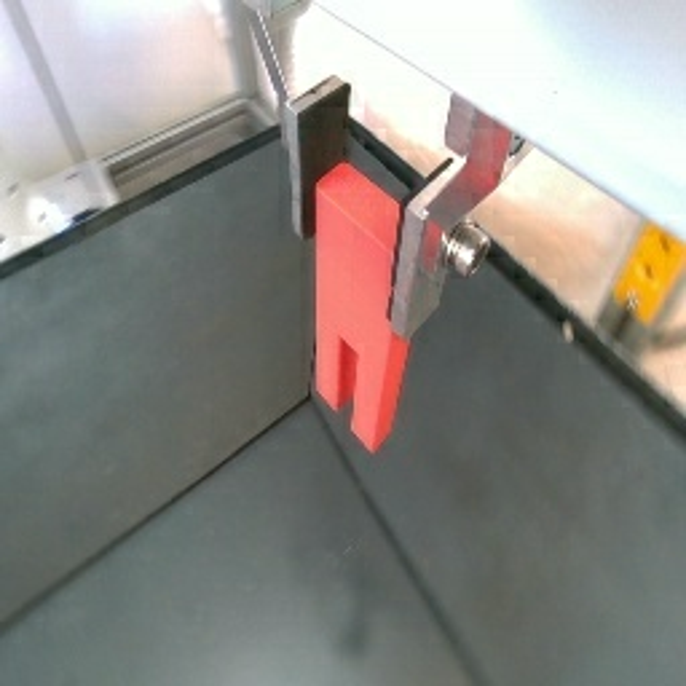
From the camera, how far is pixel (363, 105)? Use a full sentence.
Seen from the camera, pixel (363, 105) lies at a depth of 55.1 cm.
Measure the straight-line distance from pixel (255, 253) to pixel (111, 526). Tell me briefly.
Straight-line distance, pixel (255, 253) to pixel (111, 526): 24.9 cm.
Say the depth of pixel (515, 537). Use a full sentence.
The distance between the lens and pixel (515, 537) is 32.7 cm.
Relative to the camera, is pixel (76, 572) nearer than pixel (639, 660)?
no
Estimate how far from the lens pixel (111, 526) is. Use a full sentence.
The depth of pixel (111, 526) is 40.5 cm.
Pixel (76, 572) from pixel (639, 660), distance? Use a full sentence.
Going straight from pixel (76, 572) to pixel (639, 660) covers 46.4 cm.
